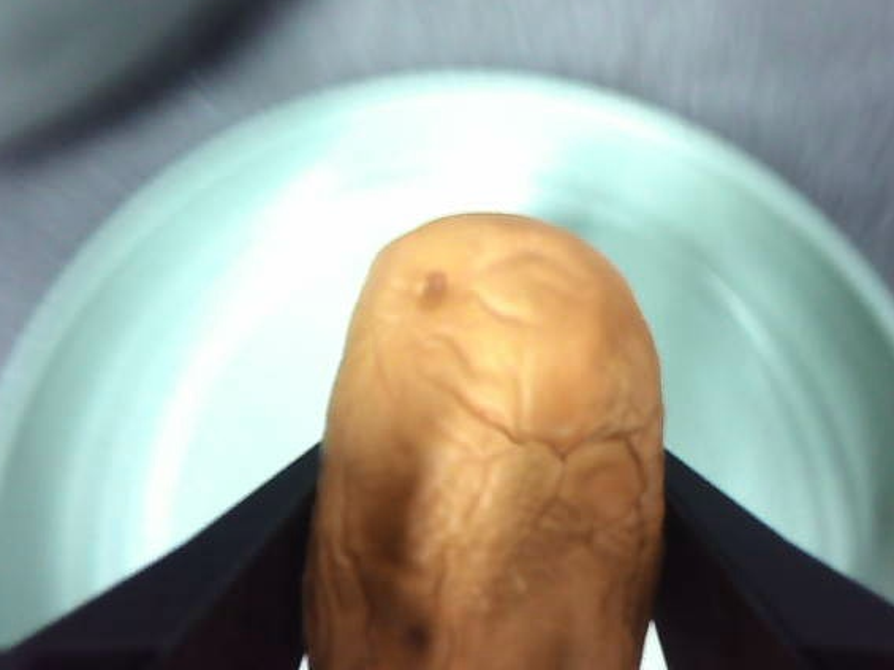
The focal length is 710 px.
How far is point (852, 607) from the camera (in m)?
0.074
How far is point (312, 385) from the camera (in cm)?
17.1
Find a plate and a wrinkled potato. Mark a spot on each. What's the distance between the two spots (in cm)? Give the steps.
Plate: at (166, 380), depth ≈ 17.2 cm
Wrinkled potato: at (489, 504), depth ≈ 8.6 cm
Offset in the image plane ≈ 7.6 cm
Depth offset = 17.2 - 8.6 = 8.6 cm
Straight-line distance = sqrt(offset in the image plane^2 + depth offset^2) = sqrt(7.6^2 + 8.6^2) = 11.5 cm
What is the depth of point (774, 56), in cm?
17.6
